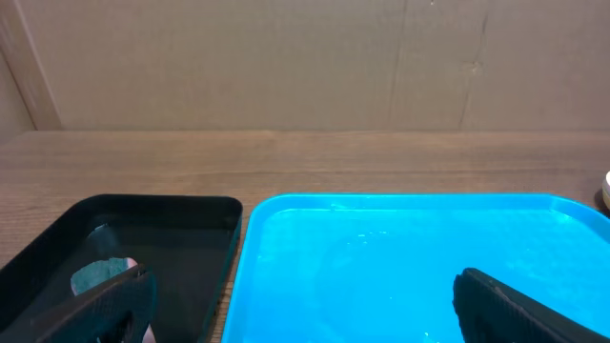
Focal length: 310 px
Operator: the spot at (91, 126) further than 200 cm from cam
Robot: no
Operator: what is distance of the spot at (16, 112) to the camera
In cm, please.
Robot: Maybe 58.4 cm.
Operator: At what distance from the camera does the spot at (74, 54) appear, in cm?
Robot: Maybe 54.7 cm.
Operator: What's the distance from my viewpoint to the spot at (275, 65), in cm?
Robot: Depth: 55.8 cm.
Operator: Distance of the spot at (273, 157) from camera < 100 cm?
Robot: yes
